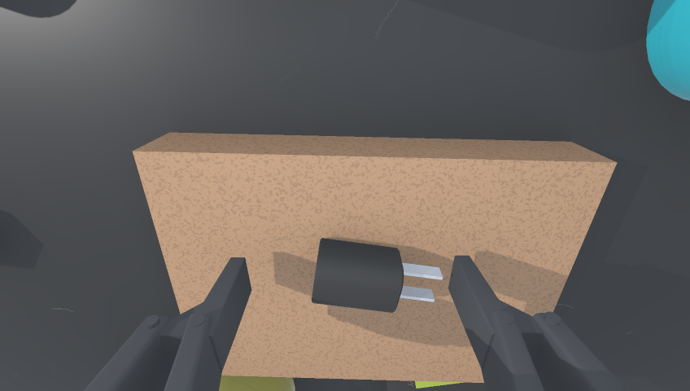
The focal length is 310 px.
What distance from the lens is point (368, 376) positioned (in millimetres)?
186

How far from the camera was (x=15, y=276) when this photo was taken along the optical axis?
19.6 centimetres

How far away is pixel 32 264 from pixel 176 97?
0.150 metres

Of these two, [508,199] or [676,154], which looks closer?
[508,199]

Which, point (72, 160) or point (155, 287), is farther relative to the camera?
point (155, 287)

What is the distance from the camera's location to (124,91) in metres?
0.145

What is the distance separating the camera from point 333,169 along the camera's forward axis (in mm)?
128

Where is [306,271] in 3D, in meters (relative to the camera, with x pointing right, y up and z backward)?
(-0.019, -0.037, -0.151)

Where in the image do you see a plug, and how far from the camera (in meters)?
[366, 276], 0.122 meters

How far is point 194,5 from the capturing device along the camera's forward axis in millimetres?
129

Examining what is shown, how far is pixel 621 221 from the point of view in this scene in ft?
0.561

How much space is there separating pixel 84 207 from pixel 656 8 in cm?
28.5

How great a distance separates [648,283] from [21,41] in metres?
0.352

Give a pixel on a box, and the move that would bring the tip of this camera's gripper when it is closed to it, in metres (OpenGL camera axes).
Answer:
[374, 202], offset (0.011, 0.032, 0.004)

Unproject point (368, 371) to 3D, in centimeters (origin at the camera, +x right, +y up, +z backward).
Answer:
(1.4, -10.4, -18.4)

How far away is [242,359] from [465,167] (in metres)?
0.161

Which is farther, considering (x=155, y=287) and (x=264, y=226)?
(x=155, y=287)

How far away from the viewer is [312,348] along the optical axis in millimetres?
175

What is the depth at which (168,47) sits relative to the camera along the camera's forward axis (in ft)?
0.448
